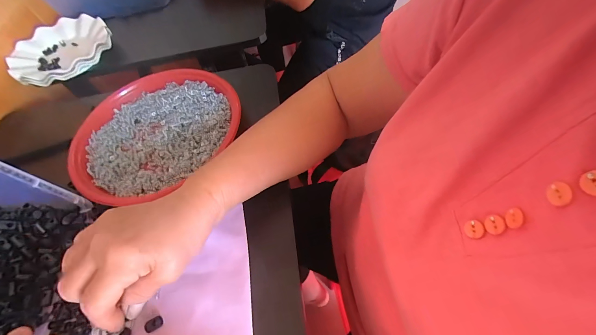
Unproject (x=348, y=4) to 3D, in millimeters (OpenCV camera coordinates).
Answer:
(127, -410, 686)

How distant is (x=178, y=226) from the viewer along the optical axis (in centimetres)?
22.9

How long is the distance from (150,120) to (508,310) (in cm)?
46.1

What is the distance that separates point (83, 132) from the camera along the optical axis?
40.1 centimetres

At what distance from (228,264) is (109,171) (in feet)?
0.714

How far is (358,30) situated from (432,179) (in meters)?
0.671

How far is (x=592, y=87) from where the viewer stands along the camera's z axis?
0.452 feet

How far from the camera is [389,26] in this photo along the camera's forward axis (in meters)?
0.271

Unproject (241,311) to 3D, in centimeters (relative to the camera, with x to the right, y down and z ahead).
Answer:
(-5.5, 14.0, 26.5)

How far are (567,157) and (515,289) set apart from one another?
77mm

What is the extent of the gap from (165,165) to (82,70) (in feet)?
1.011

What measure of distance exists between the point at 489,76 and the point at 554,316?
142 millimetres

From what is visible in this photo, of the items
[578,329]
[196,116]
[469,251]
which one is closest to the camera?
[578,329]

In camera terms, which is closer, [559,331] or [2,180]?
[559,331]

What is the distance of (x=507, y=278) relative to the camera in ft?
0.523

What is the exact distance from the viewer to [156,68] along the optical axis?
0.580 meters

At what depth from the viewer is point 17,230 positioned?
301 millimetres

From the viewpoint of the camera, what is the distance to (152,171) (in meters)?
0.358

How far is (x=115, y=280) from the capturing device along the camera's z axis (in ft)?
0.659

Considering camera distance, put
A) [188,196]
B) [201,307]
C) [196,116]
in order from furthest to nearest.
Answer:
[196,116]
[201,307]
[188,196]

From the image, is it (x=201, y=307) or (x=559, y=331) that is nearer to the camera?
(x=559, y=331)

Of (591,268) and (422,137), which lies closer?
(591,268)

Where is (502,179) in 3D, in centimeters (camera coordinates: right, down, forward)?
(12.9, 0.7, 17.3)
